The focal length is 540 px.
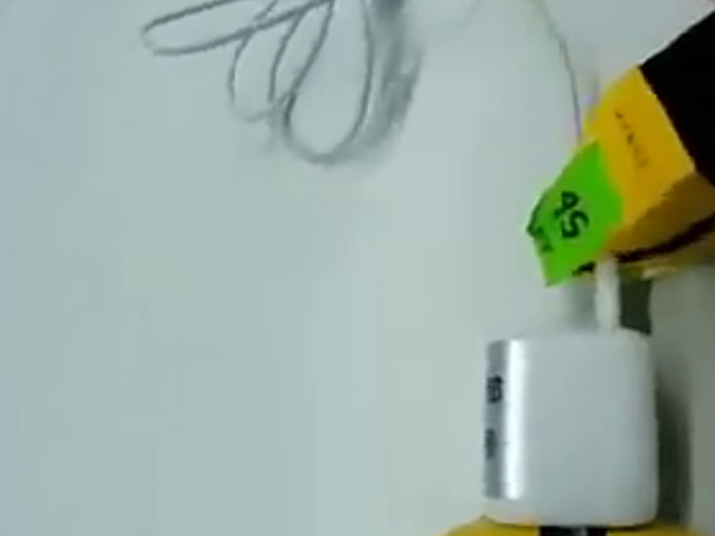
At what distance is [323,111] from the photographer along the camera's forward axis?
18.4cm

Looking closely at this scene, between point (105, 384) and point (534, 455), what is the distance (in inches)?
6.71

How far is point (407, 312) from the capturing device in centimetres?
15.1

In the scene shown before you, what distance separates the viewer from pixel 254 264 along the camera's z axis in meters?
0.177

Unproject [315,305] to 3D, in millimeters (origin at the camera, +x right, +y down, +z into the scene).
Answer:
(-13, 11, 163)

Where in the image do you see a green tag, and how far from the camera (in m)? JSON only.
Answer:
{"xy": [580, 210], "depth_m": 0.106}

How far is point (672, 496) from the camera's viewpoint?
0.109 m

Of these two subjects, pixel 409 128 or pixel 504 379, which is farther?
pixel 409 128

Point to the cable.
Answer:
(560,34)

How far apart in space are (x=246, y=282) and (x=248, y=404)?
0.039m

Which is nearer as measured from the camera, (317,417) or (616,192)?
(616,192)

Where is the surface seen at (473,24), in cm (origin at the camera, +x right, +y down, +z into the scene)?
(3.5, -8.4, 17.0)

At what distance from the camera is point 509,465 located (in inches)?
3.66

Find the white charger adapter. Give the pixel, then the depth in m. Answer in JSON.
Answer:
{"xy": [570, 427], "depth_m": 0.089}

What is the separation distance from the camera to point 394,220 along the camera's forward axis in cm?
16.0

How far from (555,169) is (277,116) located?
0.338ft

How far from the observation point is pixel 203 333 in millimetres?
179

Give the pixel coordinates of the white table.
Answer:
(88, 391)

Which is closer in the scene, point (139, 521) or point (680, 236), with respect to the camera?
point (680, 236)

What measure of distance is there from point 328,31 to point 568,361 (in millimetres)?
158

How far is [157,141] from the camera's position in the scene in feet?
0.713

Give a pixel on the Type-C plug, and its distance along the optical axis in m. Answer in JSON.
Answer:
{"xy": [609, 302], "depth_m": 0.109}
